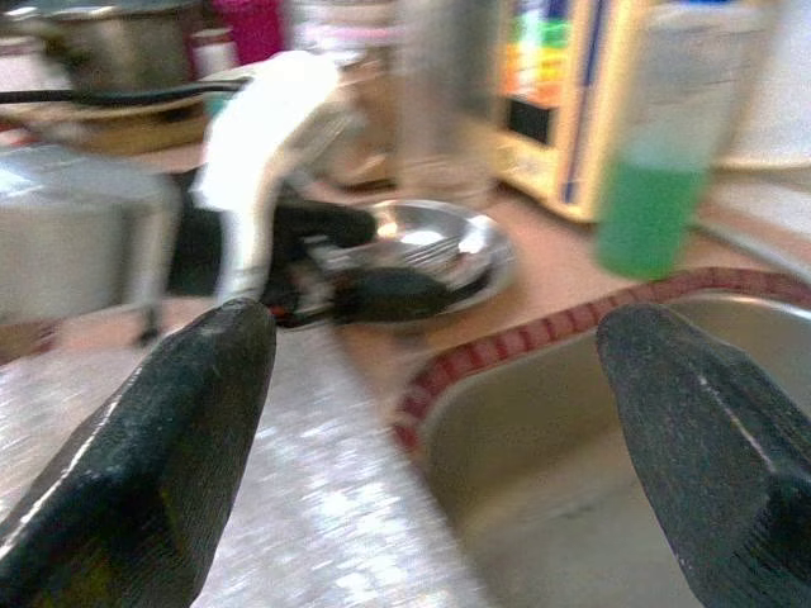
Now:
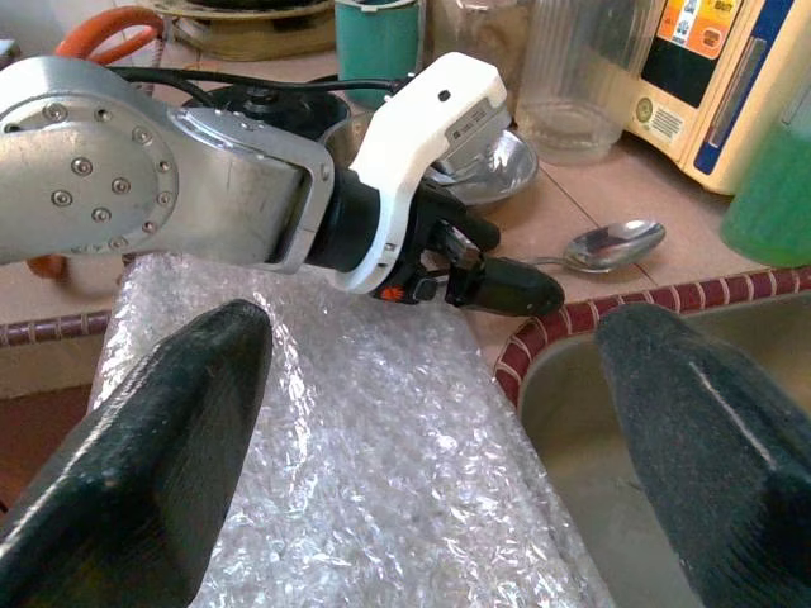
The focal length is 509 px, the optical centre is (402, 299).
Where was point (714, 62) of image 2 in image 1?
[556, 110]
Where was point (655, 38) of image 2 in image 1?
[502, 95]
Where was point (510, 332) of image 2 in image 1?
[402, 379]
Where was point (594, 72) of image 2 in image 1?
[458, 130]
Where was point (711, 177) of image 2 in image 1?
[576, 209]
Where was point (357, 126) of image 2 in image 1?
hidden
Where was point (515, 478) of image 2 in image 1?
[414, 525]
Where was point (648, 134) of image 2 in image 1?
[514, 180]
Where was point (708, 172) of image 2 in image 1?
[573, 205]
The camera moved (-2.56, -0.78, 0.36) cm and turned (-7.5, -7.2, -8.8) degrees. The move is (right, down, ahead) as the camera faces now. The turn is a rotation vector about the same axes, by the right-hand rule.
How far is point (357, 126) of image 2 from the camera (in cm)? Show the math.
In image 1: hidden, so can't triangulate
Estimated depth ≈ 39.1 cm
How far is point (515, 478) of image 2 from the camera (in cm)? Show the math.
In image 1: (414, 525)
Lens distortion: small
Without the rotation = (414, 525) rotated by (7.5, 7.2, 8.8) degrees = (448, 455)
Parallax in x = 448 - 515 = -67 px
Pixels from centre = 448 - 402 = 46 px
Depth = (focal length × move right - pixels from centre × move ahead) / parallax = (509 × (-2.56) - 46 × 0.36) / (-67) = (-1303.04 - 16.56) / (-67) = -1319.6 / (-67) = 19.7 cm
